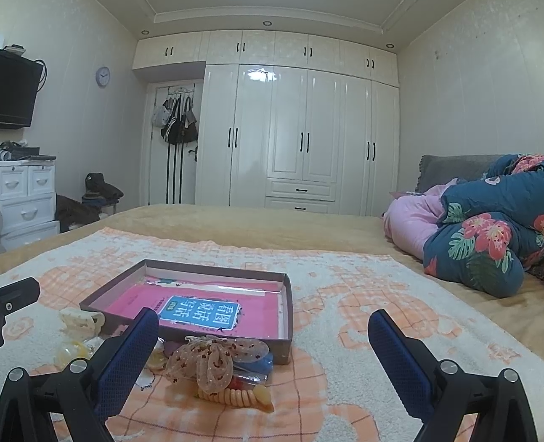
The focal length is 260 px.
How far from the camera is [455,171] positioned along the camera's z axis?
152.9 centimetres

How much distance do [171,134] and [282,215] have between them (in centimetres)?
237.9

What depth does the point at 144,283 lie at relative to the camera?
461 millimetres

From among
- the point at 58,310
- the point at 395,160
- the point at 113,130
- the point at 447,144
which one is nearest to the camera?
the point at 58,310

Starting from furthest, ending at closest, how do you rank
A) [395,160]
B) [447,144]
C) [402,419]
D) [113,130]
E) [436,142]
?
1. [395,160]
2. [113,130]
3. [436,142]
4. [447,144]
5. [402,419]

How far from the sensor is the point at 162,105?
311.7 centimetres

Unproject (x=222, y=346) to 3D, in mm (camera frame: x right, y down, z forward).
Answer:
(-47, 119, 223)

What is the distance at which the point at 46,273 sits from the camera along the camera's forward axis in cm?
40.2

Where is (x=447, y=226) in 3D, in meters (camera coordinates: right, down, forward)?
(0.570, 0.007, 0.701)

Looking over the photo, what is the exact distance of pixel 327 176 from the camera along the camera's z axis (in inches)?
111.49

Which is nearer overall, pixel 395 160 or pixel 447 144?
pixel 447 144

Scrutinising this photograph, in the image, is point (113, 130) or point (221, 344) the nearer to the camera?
point (221, 344)

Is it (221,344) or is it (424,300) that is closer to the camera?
(221,344)

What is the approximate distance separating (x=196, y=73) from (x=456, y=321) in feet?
11.644

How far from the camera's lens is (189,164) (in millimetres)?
3255

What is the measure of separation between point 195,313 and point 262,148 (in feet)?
8.493

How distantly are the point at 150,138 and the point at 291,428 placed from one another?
3.733m

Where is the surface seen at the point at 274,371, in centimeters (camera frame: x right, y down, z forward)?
(0.4, 17.4, 26.5)

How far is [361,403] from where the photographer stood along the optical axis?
0.667 feet

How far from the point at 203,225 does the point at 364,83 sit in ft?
8.885

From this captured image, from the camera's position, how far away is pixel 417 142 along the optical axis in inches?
94.25

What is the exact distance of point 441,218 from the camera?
740 millimetres

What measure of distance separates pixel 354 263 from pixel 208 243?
0.432 meters
